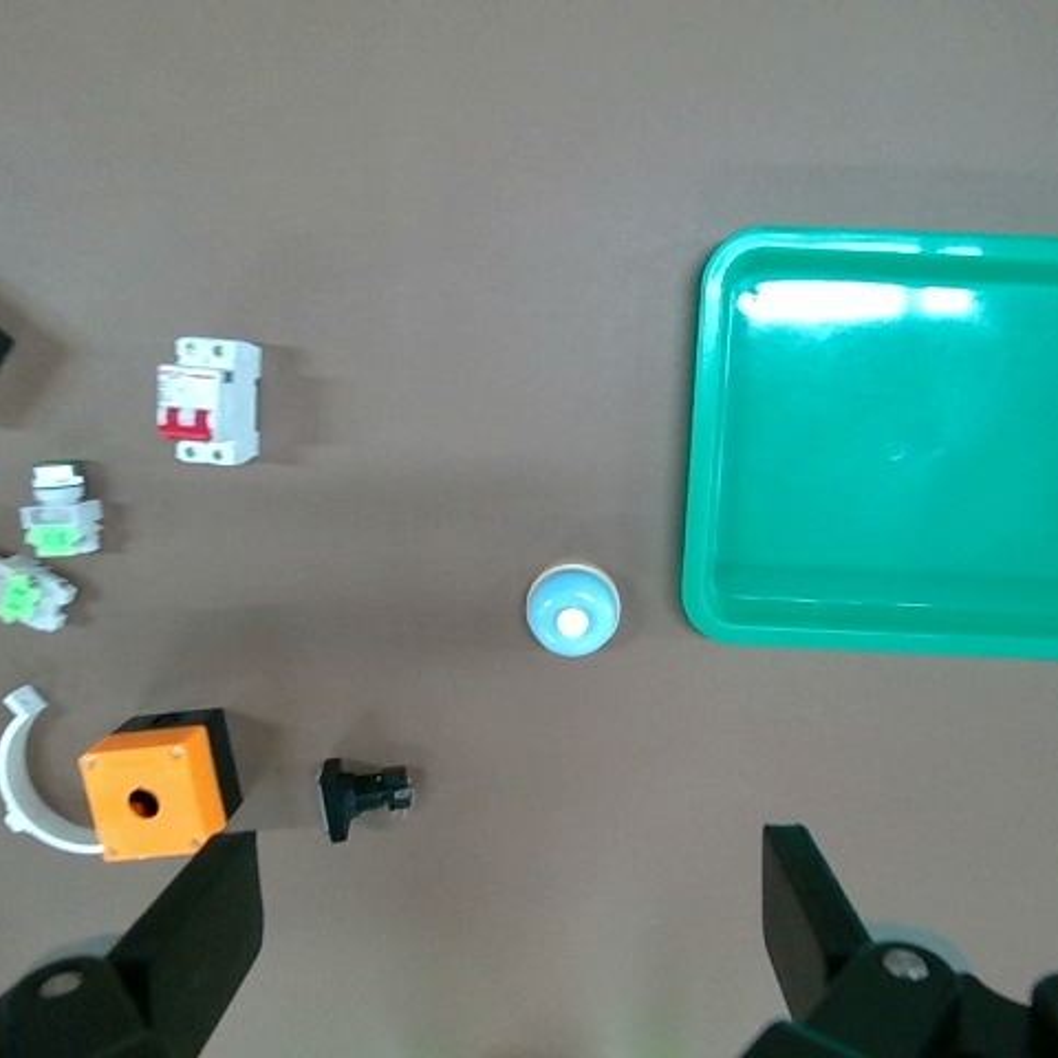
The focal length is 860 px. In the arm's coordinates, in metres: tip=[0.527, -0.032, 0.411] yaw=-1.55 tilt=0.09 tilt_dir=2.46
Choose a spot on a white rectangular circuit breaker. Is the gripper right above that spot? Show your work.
White rectangular circuit breaker: at (206, 391)
Going straight down, the gripper lands at: (580, 507)
Offset right in the picture ≈ -0.222 m
Offset up in the picture ≈ 0.082 m
Picture right, in the arm's axes = (cos(yaw), sin(yaw)) = (cos(-1.55), sin(-1.55)) = (0.021, -1.000)
Picture up, in the arm's axes = (-sin(yaw), cos(yaw)) = (1.000, 0.021)
Move = offset right × picture right + offset up × picture up = -0.222 × (0.021, -1.000) + 0.082 × (1.000, 0.021) = (0.077, 0.224) m
Goal = tip + move = (0.527, -0.032) + (0.077, 0.224) = (0.604, 0.192) m
Length of the move = √(0.077² + 0.224²) = 0.237 m
Lined up (within 0.02 m)? 0.237 ≥ 0.02, so no
